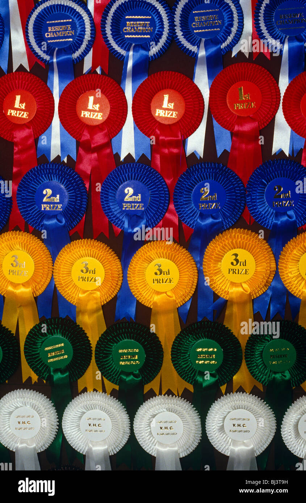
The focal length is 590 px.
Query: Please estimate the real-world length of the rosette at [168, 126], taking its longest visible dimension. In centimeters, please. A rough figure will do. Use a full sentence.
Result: The maximum extent of the rosette at [168, 126] is roughly 26 centimeters.
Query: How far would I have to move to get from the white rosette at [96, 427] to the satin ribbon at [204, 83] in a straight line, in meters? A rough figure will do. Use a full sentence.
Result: The distance of the white rosette at [96, 427] from the satin ribbon at [204, 83] is about 0.56 meters.
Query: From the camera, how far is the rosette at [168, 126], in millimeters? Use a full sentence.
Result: The z-distance from the camera to the rosette at [168, 126] is 924 millimeters.
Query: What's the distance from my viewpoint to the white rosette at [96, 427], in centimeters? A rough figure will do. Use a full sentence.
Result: Along the camera's viewing axis, the white rosette at [96, 427] is 93 centimeters out.
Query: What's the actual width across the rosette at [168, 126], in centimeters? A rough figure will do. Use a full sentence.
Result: A gripper closing on the rosette at [168, 126] needs an opening of about 10 centimeters.
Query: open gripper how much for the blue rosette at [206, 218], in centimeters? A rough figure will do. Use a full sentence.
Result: The blue rosette at [206, 218] is roughly 9 centimeters across.
